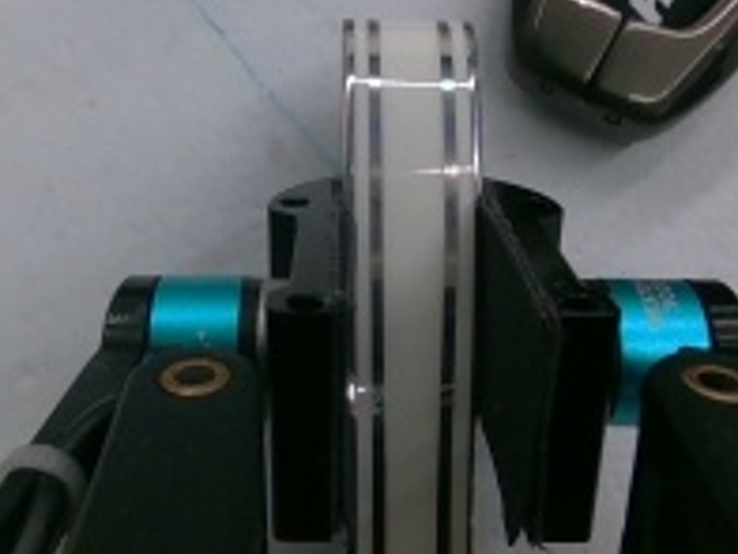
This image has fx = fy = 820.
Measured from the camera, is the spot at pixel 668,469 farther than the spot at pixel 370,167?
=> no
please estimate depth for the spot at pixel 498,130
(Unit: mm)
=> around 127 millimeters
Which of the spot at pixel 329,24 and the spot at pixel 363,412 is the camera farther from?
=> the spot at pixel 329,24
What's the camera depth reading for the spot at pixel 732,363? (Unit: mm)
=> around 76 millimeters
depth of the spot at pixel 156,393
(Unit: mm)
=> around 69 millimeters
